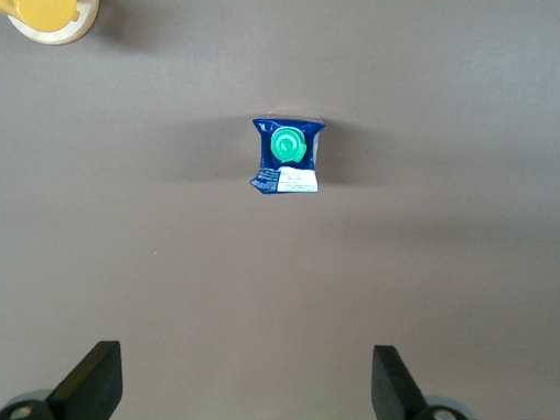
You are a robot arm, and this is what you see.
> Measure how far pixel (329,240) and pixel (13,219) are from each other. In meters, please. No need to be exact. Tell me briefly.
Going straight from pixel (329,240) to pixel (13,219) covers 0.48 m.
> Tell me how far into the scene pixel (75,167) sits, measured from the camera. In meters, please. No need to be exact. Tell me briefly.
The distance between the lens and pixel (75,167) is 0.62 m.
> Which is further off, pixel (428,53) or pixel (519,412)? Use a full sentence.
In terms of distance to the camera, between pixel (428,53) and pixel (519,412) the larger belongs to pixel (519,412).
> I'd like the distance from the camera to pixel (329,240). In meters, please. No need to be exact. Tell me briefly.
Pixel (329,240) appears at a camera distance of 0.63 m.
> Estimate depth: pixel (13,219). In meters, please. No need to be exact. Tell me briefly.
From the lens, pixel (13,219) is about 0.65 m away.
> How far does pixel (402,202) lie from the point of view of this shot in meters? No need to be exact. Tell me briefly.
Pixel (402,202) lies at roughly 0.62 m from the camera.
